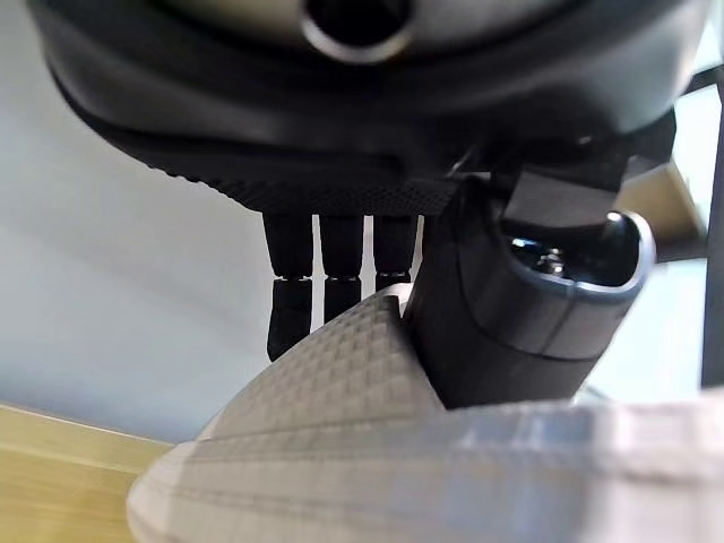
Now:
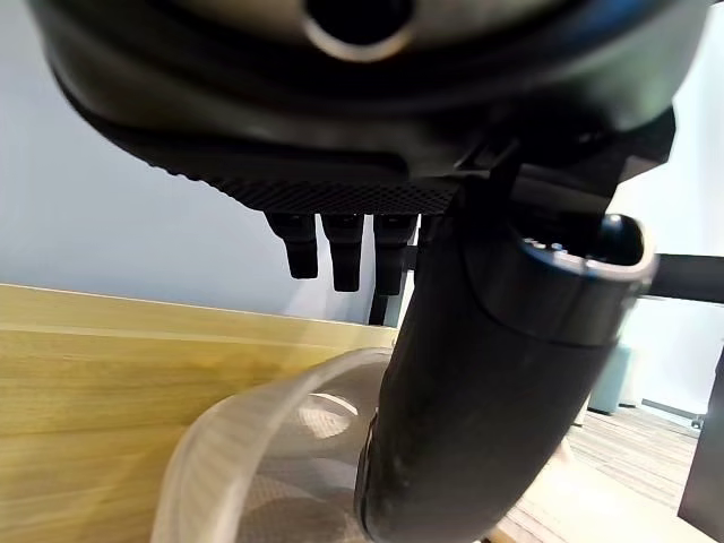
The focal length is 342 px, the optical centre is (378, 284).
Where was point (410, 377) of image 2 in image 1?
on the gripper
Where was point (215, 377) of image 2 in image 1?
hidden
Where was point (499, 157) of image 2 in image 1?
on the gripper
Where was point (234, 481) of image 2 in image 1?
out of view
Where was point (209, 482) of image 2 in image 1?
out of view
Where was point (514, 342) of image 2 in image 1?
on the gripper
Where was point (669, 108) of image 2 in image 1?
on the gripper
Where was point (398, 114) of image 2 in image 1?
on the gripper
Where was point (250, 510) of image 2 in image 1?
out of view
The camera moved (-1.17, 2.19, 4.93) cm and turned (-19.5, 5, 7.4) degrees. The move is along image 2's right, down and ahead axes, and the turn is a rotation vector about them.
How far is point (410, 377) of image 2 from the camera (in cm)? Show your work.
In image 1: it moves with the camera, so can't triangulate
Estimated depth ≈ 6.9 cm
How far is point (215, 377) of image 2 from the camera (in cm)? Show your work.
In image 1: hidden, so can't triangulate
Estimated depth ≈ 25.3 cm
